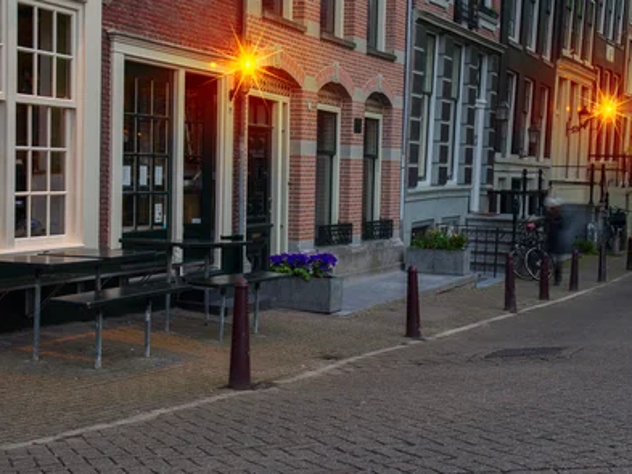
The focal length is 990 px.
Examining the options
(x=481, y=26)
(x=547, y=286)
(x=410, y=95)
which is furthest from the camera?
(x=481, y=26)

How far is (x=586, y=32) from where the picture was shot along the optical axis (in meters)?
33.9

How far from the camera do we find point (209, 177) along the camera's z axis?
13.2 meters

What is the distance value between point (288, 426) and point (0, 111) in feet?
15.7

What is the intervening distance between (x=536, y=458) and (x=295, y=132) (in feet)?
32.5

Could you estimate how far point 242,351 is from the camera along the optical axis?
26.9 ft

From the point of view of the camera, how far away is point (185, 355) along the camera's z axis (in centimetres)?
961

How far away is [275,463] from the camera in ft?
19.3

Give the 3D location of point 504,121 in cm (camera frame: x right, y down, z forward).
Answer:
(474, -291, 2467)

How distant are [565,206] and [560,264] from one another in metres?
8.09

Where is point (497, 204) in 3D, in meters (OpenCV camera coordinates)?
(4.58, -0.81, 24.74)

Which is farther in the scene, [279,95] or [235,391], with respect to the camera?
[279,95]

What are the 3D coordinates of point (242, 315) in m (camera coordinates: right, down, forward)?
(-0.60, 0.64, 8.02)

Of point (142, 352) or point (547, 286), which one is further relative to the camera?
point (547, 286)

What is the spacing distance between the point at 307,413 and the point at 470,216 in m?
15.9

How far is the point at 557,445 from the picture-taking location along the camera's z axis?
6.21m

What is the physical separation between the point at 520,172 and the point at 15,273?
19.5m

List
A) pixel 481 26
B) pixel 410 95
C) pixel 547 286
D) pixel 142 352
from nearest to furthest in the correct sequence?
pixel 142 352
pixel 547 286
pixel 410 95
pixel 481 26

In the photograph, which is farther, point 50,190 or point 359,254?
point 359,254

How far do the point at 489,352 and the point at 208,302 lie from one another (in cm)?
338

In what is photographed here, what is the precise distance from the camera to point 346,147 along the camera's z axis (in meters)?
17.0

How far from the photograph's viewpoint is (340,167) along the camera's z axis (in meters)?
16.8

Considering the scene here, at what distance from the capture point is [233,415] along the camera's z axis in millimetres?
7206
